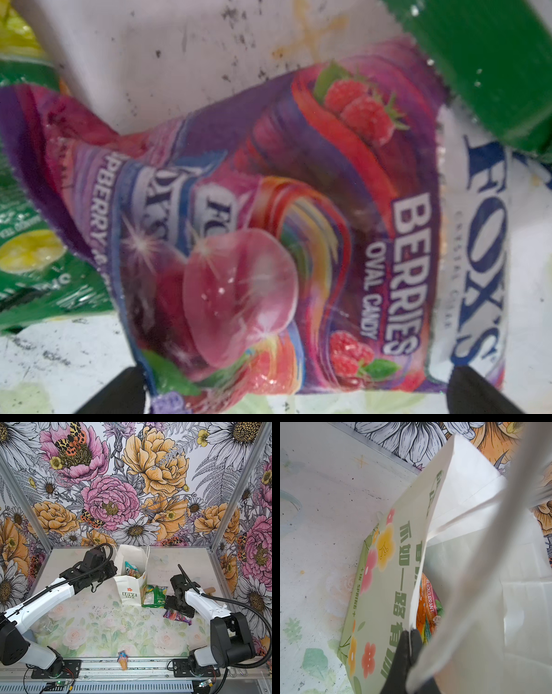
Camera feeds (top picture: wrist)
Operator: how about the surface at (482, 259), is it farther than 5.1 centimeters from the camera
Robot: yes
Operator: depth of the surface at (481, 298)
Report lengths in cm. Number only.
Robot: 8.0
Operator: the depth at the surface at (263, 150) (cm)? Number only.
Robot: 7.9
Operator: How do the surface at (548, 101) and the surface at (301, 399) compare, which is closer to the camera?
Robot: surface at (548, 101)
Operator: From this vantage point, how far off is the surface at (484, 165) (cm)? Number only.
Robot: 7.5
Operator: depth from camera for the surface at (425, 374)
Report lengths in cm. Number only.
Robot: 8.5
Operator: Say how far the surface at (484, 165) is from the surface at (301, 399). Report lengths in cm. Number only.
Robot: 13.1
